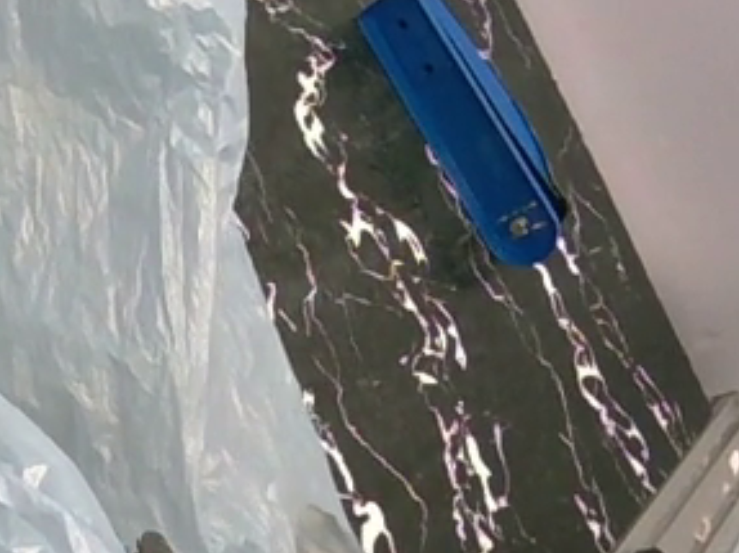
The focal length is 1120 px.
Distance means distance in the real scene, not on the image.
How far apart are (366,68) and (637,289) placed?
0.246 meters

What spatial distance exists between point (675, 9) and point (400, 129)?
22.2 centimetres

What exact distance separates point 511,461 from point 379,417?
0.097 metres

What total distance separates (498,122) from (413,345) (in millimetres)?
133

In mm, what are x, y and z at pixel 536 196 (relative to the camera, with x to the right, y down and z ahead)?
(80, -38, 599)

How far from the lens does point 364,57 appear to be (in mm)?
580

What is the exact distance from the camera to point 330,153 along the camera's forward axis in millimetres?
534

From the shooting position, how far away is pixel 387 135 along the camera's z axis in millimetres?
574

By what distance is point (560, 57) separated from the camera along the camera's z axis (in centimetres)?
75.4

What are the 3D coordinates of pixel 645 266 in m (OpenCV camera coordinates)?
(0.172, -0.004, 0.774)

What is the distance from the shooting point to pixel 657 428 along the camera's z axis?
68.8 centimetres

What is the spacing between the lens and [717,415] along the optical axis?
75.5 cm

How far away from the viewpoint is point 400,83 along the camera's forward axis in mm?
592

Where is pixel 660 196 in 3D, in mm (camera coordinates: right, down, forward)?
(175, -47, 756)

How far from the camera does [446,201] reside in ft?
1.954

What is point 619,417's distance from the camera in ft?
2.157
